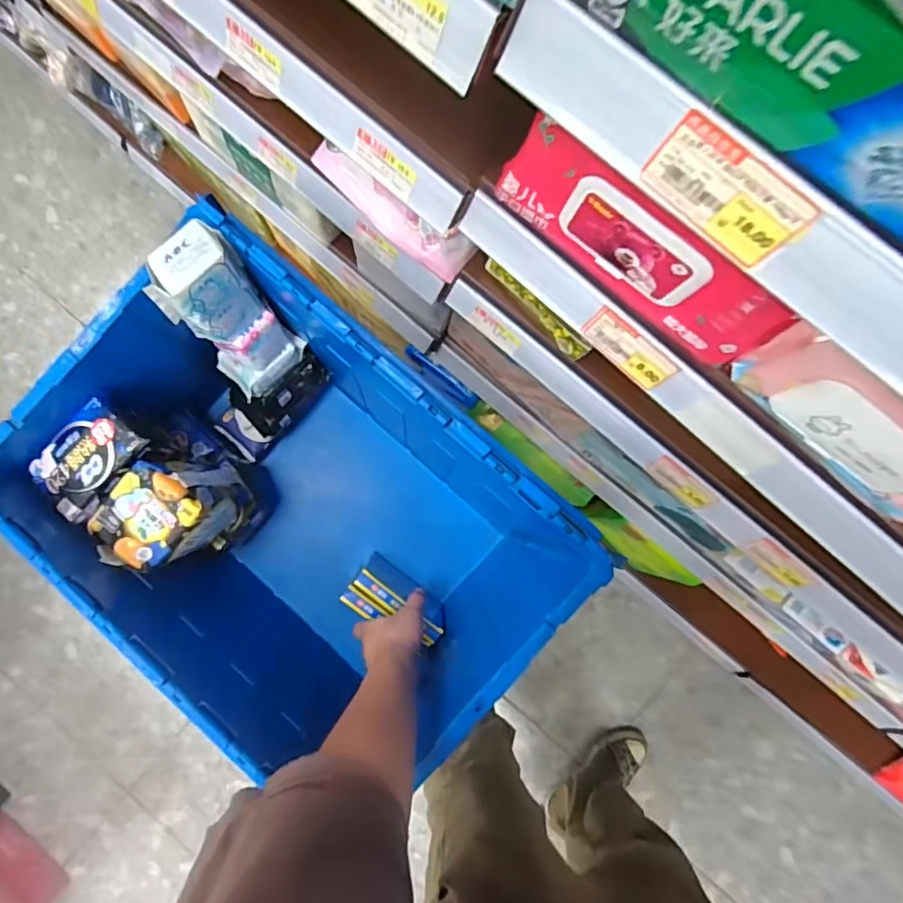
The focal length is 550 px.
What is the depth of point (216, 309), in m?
0.64
